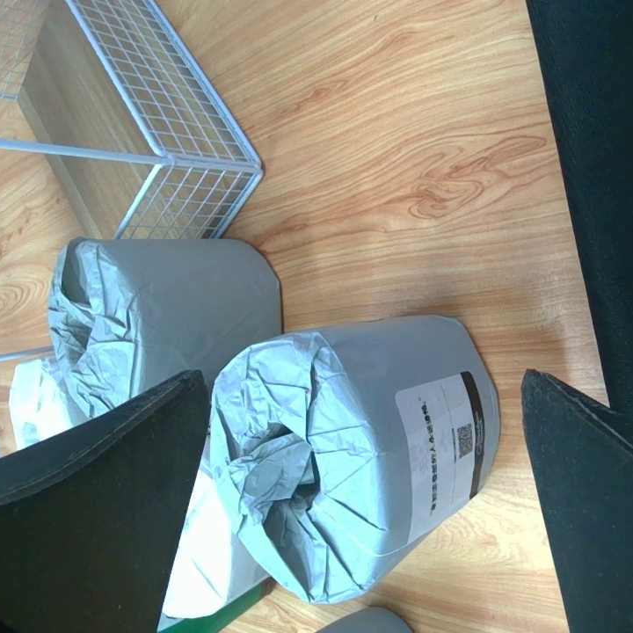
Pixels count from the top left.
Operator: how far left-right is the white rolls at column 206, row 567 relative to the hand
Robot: 7.8 cm to the left
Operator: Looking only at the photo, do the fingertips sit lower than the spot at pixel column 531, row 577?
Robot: No
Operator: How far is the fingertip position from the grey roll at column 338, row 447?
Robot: About 8.0 cm
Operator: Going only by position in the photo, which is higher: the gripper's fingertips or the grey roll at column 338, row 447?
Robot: The gripper's fingertips
